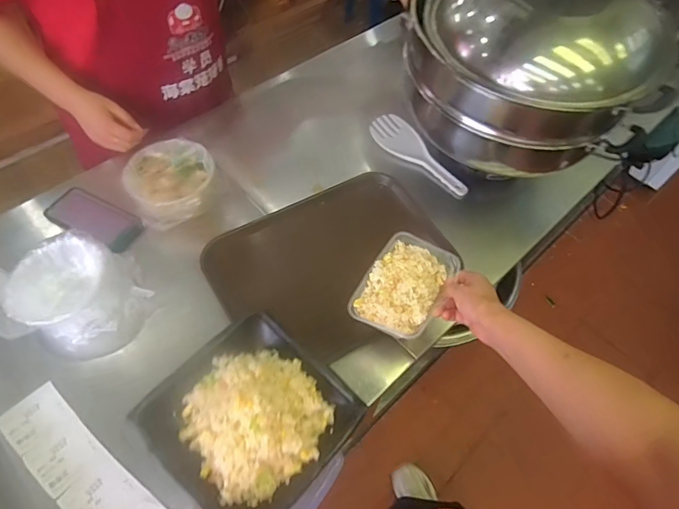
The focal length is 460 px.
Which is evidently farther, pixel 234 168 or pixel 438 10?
pixel 234 168

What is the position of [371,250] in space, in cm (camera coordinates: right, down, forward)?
(6.5, -0.8, 90.9)

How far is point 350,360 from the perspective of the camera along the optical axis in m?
0.918

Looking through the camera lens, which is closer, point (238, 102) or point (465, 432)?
point (238, 102)

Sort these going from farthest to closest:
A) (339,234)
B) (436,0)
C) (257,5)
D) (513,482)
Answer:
(257,5), (513,482), (339,234), (436,0)

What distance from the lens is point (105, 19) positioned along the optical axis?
814mm

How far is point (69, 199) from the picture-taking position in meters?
0.887

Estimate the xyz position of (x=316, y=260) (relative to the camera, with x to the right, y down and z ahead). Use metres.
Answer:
(-0.043, 0.013, 0.922)

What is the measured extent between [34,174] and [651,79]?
2.112m

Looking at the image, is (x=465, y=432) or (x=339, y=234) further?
(x=465, y=432)

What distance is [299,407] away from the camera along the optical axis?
58.3 cm

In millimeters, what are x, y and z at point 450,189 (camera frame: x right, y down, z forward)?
(224, -130, 916)

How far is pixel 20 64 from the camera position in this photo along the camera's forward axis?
83.2cm

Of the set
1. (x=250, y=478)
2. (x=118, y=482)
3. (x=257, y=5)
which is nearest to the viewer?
(x=250, y=478)

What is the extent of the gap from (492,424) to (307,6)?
2.123 meters

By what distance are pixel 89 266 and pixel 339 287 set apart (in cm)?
42.8

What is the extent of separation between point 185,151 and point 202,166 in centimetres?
4.8

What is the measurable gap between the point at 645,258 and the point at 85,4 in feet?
6.842

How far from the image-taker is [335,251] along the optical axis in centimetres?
91.9

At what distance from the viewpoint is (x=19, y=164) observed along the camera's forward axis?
1922 mm

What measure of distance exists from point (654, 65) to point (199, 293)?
34.49 inches

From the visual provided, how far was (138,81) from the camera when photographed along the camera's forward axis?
917 mm

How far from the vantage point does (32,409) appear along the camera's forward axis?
0.680 metres
